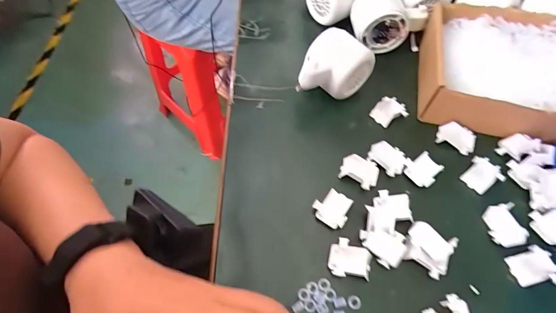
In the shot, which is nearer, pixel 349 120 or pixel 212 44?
pixel 349 120

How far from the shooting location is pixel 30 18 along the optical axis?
1439mm

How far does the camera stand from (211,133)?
41.87 inches

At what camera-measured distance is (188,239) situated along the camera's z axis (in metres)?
0.252

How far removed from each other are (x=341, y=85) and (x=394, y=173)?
0.102 m

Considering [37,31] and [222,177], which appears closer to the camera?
[222,177]

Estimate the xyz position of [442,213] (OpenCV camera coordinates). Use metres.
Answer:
(0.148, 0.051, 0.287)

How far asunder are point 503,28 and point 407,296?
1.003 feet

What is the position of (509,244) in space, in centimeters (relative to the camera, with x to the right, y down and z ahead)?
(19.5, 7.4, 26.9)

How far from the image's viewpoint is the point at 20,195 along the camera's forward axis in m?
0.266

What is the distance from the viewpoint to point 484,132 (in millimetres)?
328

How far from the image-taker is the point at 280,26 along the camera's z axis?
0.412 meters

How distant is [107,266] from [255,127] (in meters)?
0.185

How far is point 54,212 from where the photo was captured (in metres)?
0.267

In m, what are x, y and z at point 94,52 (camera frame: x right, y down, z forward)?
(-0.884, -0.498, 1.535)

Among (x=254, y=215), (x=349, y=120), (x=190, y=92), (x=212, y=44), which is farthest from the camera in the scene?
(x=190, y=92)

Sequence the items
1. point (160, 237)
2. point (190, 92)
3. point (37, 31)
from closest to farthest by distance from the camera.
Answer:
1. point (160, 237)
2. point (190, 92)
3. point (37, 31)

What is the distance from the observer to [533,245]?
26.5 centimetres

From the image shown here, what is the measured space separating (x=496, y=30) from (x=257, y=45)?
0.880ft

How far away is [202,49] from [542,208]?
28.14 inches

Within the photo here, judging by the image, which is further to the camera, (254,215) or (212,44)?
(212,44)

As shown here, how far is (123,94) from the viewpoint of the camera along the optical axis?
1472 mm

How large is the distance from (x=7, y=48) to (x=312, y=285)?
5.956 ft
